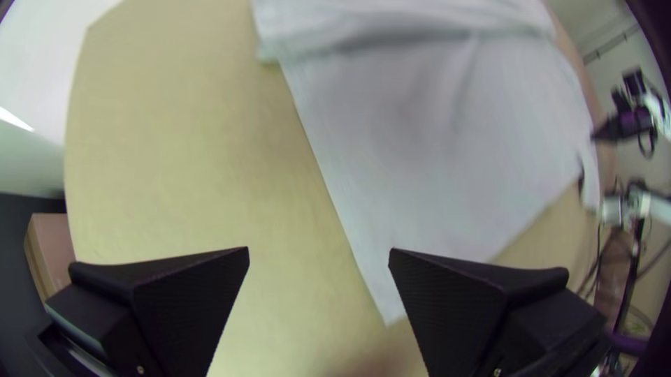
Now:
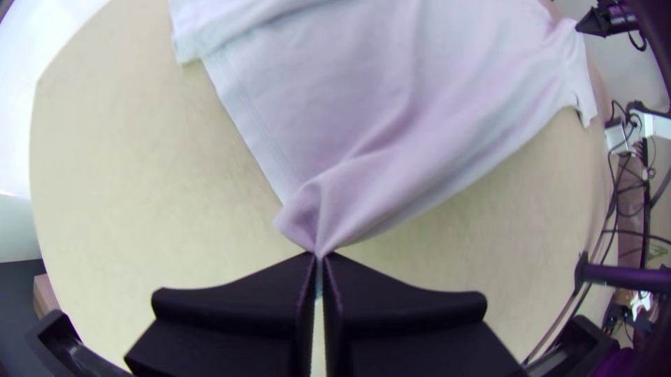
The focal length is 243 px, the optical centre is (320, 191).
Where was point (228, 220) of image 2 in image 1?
[283, 209]
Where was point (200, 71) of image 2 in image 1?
[278, 75]
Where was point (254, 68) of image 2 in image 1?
[327, 87]
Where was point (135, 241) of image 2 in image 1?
[185, 208]
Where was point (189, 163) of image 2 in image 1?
[257, 153]
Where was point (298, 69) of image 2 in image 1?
[362, 98]
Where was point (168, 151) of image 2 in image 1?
[237, 137]
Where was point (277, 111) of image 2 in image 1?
[340, 130]
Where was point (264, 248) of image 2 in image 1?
[308, 237]
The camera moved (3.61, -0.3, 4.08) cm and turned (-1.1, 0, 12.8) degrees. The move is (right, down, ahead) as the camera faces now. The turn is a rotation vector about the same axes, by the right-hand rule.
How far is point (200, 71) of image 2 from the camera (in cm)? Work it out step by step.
In image 1: (278, 75)
Lens distortion: too large to triangulate
Depth: about 16.6 cm
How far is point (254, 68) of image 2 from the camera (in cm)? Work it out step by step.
In image 1: (327, 87)
Lens distortion: too large to triangulate
Depth: about 16.8 cm
